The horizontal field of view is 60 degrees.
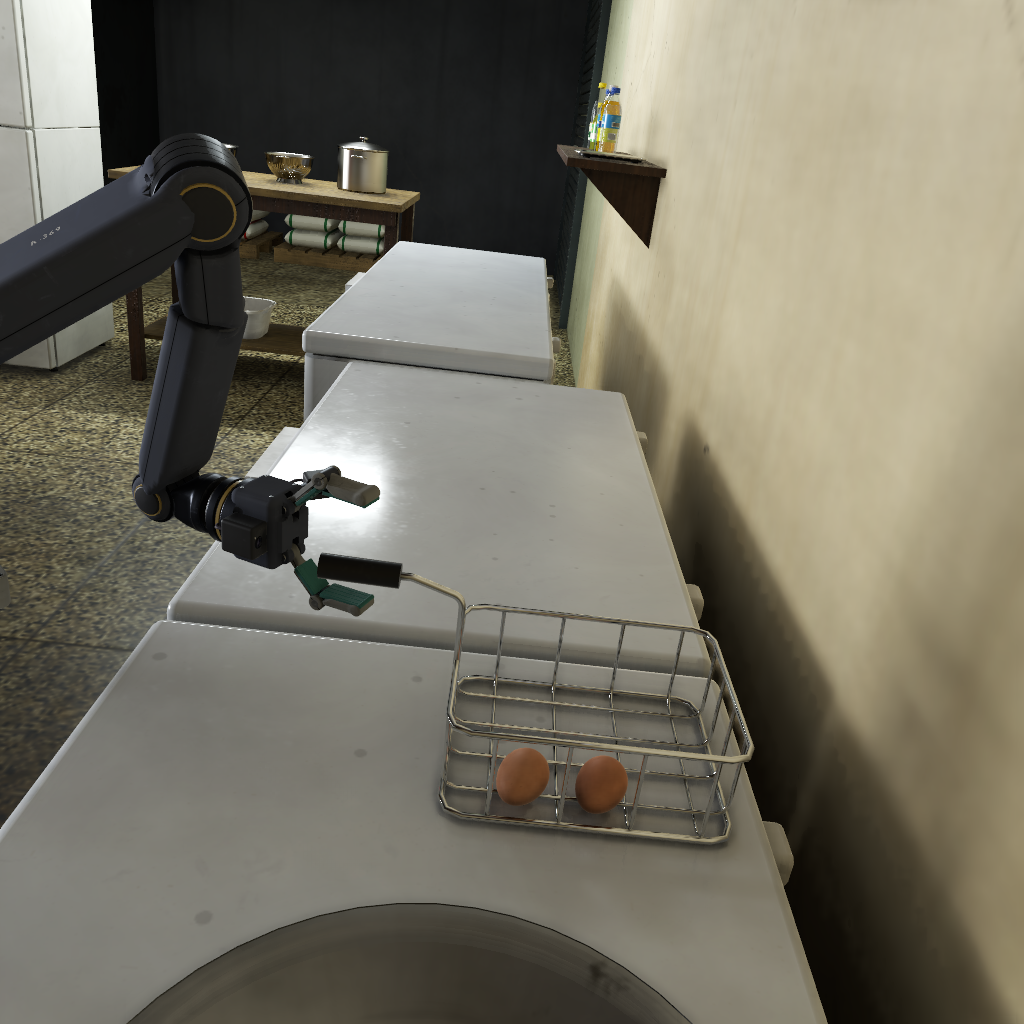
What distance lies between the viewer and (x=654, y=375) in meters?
2.465

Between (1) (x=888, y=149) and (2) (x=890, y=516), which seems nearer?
(2) (x=890, y=516)

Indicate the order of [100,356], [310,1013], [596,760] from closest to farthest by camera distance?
[310,1013], [596,760], [100,356]

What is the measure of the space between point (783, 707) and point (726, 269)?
3.107 ft

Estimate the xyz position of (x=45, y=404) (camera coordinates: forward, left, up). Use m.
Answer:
(3.915, 2.057, 0.474)

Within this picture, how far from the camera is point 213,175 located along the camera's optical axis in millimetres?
651

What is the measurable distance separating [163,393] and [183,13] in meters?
8.621

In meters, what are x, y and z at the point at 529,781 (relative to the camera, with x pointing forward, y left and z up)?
(0.734, -0.014, -0.223)

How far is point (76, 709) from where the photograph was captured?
2.104 meters

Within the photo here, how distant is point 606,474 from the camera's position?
150.2 centimetres

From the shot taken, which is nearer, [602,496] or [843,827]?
[843,827]

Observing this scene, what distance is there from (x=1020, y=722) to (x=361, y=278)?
8.270ft

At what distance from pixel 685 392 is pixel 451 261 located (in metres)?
1.624

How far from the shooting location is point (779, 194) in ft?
4.757

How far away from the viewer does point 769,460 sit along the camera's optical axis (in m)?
1.345

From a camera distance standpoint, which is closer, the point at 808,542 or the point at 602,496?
the point at 808,542

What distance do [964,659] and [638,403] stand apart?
1.999 metres

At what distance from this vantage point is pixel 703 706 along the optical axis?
0.887m

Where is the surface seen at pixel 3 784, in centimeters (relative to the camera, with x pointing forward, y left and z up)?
(186.4, 106.7, -57.2)

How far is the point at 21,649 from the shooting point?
2.291 metres

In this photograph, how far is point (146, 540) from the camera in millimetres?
2893

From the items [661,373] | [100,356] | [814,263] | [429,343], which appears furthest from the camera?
[100,356]

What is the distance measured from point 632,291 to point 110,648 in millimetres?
2022
